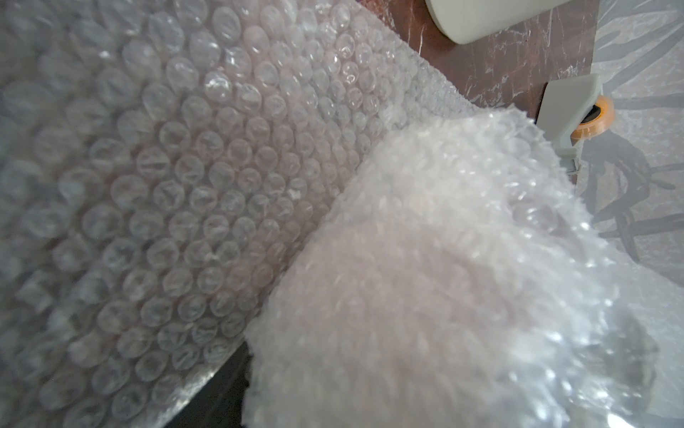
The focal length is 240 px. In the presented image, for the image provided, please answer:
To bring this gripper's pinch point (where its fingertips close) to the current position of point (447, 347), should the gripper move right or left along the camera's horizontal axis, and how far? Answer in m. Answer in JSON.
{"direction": "right", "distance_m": 0.022}

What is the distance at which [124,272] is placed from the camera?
0.252 ft

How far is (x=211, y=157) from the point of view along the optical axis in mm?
88

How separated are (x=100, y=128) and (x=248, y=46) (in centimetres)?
5.5

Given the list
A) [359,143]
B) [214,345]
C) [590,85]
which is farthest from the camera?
[590,85]

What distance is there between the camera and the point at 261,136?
9.7 cm

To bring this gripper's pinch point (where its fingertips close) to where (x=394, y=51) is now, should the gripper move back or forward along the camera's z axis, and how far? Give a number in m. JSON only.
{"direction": "forward", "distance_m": 0.044}

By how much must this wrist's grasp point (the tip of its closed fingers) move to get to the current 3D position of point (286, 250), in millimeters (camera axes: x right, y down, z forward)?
(-24, -34, 15)

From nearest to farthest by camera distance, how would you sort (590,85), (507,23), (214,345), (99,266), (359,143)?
(99,266)
(214,345)
(359,143)
(507,23)
(590,85)

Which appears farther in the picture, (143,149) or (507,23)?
(507,23)

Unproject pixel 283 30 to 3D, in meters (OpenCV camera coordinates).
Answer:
(-0.023, -0.070, 0.098)

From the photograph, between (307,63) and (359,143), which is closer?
(307,63)

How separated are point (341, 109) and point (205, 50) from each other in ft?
0.194

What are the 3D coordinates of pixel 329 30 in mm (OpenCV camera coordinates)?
(-5, -79, 110)

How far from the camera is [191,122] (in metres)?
0.083

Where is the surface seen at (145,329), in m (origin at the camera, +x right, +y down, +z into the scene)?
(-0.066, 0.038, 0.082)

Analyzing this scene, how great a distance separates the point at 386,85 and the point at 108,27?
11.7cm

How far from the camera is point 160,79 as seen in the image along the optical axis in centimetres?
7.7

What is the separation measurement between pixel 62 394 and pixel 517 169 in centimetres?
14.8

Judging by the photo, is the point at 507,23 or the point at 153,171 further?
the point at 507,23

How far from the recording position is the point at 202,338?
9.3 centimetres

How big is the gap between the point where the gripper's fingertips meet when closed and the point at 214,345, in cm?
5.0

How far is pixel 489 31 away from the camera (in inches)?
6.13

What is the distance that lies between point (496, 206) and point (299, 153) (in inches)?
3.07

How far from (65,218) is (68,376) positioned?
1.75 inches

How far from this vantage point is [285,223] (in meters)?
0.108

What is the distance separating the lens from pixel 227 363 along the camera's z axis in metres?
0.079
